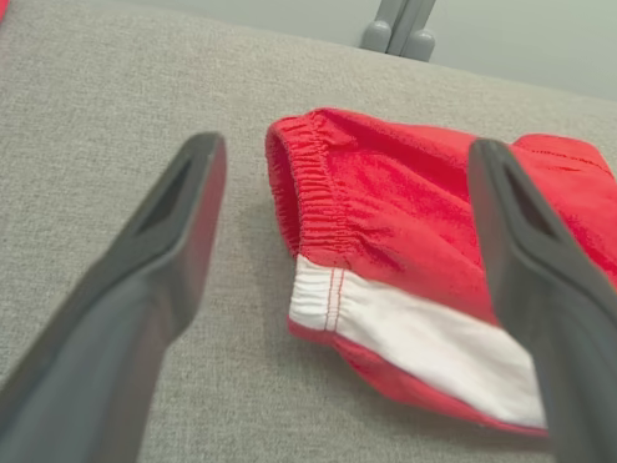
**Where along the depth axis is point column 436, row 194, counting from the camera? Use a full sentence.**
Seen from the camera, point column 436, row 194 lies at a depth of 26.1 centimeters.

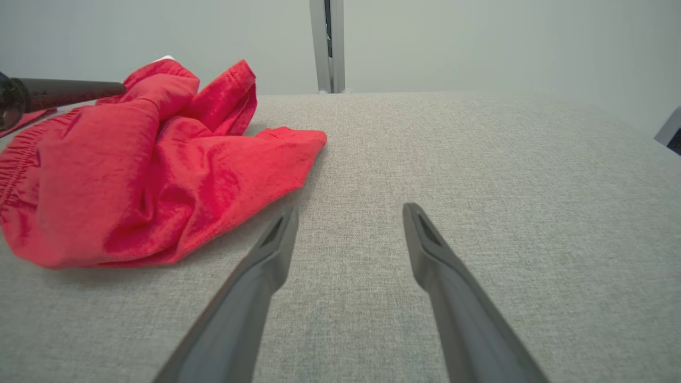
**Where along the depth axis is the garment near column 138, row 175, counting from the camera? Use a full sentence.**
Seen from the camera, the garment near column 138, row 175 lies at a depth of 15.5 centimeters.

